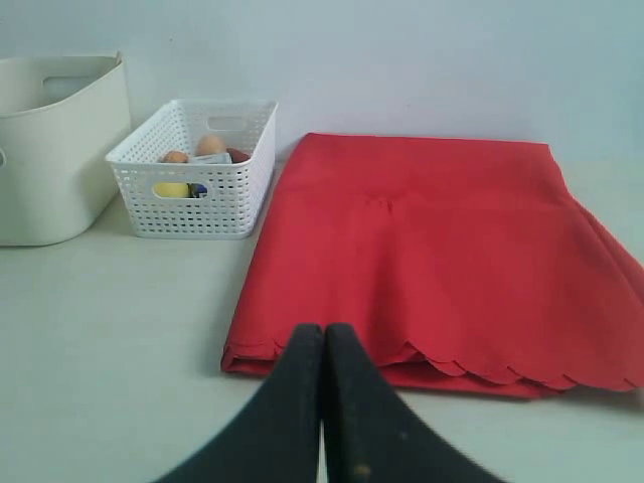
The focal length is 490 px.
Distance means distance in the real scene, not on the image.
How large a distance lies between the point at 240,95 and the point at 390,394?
0.619m

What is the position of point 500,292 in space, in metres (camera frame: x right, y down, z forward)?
(0.153, 0.060, 0.423)

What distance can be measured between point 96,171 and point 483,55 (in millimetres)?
477

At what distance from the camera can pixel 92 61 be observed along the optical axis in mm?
645

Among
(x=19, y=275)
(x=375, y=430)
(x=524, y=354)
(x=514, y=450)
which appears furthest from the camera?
(x=19, y=275)

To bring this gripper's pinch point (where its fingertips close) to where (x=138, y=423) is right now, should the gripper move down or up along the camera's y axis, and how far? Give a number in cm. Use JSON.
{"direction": "down", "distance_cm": 9.6}

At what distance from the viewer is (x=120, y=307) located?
1.395 feet

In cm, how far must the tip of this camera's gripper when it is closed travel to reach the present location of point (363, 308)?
29.5

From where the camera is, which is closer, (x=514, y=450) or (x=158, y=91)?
(x=514, y=450)

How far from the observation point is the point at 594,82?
626 millimetres

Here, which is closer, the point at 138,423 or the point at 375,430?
the point at 375,430

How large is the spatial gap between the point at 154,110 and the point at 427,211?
39.5cm

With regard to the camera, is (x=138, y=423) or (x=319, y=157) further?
(x=319, y=157)

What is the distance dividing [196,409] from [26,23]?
55.9 centimetres

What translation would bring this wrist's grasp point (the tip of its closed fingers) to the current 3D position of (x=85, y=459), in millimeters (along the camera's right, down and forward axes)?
(-142, 108, 179)

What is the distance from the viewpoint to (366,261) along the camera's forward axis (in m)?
0.465

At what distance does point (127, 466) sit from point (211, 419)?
0.055m

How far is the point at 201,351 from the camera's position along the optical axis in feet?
1.236

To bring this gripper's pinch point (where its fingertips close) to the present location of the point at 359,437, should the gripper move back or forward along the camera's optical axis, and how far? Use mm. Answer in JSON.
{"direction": "back", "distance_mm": 49}

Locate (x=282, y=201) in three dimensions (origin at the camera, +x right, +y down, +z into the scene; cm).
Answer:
(-4.2, -2.2, 54.6)

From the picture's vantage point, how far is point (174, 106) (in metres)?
0.655

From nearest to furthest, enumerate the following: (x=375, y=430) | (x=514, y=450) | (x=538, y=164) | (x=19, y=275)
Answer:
(x=375, y=430) < (x=514, y=450) < (x=19, y=275) < (x=538, y=164)

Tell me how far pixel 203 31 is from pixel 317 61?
0.146 m

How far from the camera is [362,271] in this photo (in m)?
0.452

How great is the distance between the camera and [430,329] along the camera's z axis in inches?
15.21

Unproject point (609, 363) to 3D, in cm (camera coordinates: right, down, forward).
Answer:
(20.1, 9.9, 34.8)

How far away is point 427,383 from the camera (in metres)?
0.346
